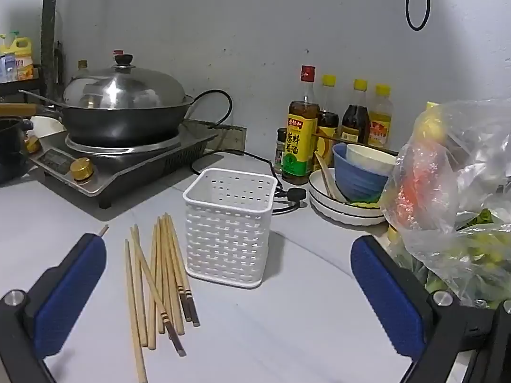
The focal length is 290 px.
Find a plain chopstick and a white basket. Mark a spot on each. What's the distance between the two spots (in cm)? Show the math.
Plain chopstick: pixel (128, 270), depth: about 34.6 cm
White basket: pixel (236, 250), depth: about 32.0 cm
Difference in the image plane: about 14.8 cm
Depth difference = 34.6 - 32.0 = 2.6 cm
Total distance = sqrt(difference in the image plane^2 + depth difference^2) = sqrt(14.8^2 + 2.6^2) = 15.0 cm
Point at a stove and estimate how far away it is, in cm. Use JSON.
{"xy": [121, 169], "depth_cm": 47.6}
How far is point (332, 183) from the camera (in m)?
0.524
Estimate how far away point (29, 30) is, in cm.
100.7
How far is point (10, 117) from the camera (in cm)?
63.1
